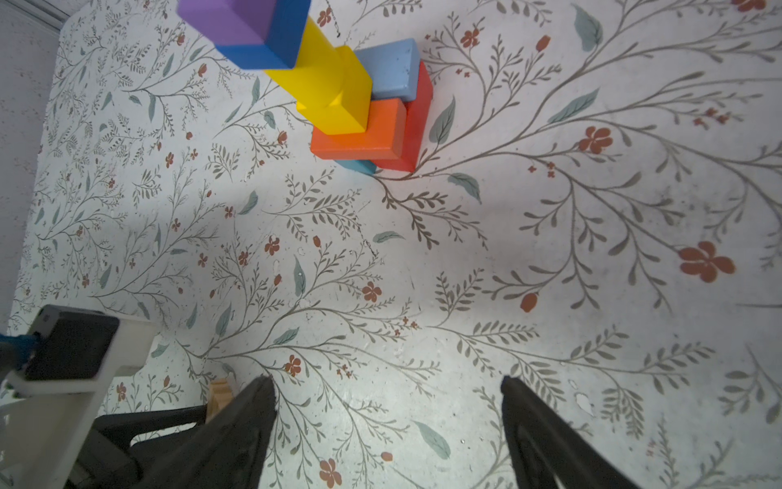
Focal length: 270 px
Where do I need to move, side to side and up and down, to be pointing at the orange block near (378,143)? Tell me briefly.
0.3 cm left and 6.1 cm up, then it's aligned.
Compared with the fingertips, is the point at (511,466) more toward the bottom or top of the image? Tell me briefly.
The point at (511,466) is closer to the bottom edge than the fingertips.
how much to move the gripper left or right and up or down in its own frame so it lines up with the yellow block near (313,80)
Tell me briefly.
Shift 3.2 cm left and 9.1 cm up.
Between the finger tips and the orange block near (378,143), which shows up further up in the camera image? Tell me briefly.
The orange block near (378,143) is further up in the camera image.
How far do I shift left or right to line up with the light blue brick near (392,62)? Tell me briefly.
Probably 0.5 cm right.
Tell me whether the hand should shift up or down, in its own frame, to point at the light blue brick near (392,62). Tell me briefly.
It's up.
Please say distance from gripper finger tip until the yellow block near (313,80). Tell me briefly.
Roughly 12.6 cm.
